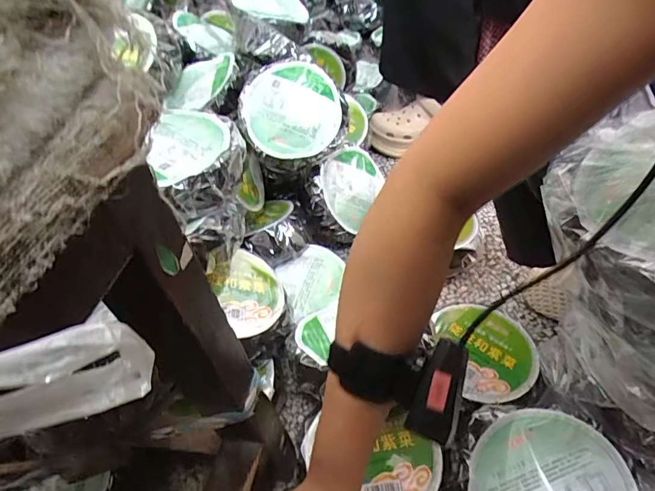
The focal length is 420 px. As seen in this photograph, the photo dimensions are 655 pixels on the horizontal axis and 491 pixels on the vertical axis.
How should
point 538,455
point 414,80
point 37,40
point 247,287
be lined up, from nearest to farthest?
1. point 37,40
2. point 538,455
3. point 247,287
4. point 414,80

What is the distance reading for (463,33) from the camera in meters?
0.883

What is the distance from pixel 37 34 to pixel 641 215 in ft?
1.085

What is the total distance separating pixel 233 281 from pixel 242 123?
28.5cm

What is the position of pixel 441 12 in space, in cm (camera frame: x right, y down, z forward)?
(22.6, -46.2, 83.2)

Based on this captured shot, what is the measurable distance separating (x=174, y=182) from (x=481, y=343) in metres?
0.413

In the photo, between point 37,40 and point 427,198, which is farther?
point 427,198

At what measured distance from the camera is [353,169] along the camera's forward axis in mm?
736

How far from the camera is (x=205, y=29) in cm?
85.0

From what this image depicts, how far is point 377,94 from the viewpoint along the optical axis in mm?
1106

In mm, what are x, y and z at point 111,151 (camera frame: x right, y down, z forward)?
(-74, -32, 143)

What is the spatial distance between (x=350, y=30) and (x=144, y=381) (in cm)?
152.8

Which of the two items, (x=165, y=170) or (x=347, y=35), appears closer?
(x=165, y=170)

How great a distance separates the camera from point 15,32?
117 millimetres

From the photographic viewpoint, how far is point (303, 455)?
44.2 cm

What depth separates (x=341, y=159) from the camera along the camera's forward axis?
0.723m

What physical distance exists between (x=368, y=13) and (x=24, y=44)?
5.179 feet

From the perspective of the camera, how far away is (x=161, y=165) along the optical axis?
0.439 metres

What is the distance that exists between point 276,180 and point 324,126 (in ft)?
0.479

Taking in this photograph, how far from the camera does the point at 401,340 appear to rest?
308 millimetres

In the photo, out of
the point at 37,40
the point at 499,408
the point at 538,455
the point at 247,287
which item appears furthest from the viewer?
the point at 247,287

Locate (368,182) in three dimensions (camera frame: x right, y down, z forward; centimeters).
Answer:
(7.5, -11.5, 76.0)
